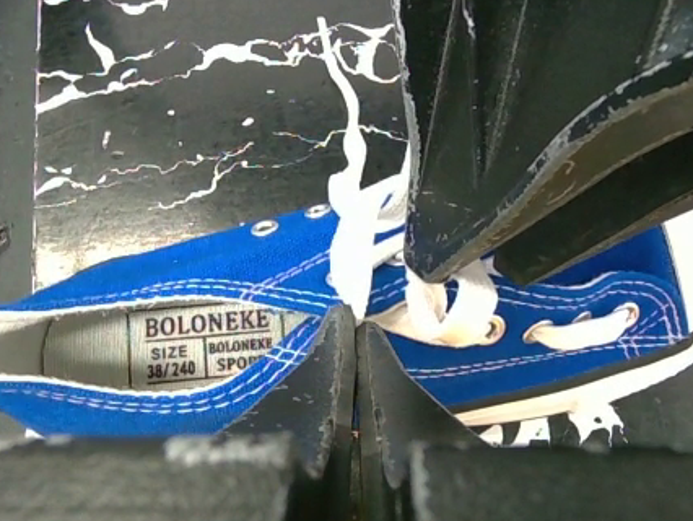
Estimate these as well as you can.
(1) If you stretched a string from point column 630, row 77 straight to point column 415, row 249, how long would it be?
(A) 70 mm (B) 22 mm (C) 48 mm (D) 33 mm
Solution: A
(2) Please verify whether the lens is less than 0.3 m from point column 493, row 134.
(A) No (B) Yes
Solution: B
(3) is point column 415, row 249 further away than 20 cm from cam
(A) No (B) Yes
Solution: A
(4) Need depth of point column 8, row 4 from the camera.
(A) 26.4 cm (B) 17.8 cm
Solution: A
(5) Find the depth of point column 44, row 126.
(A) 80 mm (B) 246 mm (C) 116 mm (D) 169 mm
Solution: B
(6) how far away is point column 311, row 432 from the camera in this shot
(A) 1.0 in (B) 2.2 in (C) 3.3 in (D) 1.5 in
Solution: C
